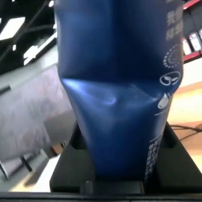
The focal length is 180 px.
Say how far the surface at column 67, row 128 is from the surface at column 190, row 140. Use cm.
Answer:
approx 43.1 centimeters
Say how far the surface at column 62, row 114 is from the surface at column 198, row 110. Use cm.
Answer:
approx 47.1 centimeters
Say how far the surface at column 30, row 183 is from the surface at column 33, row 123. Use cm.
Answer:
approx 25.5 centimeters
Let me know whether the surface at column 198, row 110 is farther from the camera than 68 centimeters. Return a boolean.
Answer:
False
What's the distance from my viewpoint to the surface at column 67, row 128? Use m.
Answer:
The depth is 0.714 meters.
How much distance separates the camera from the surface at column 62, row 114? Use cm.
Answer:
Depth: 71.3 centimeters.
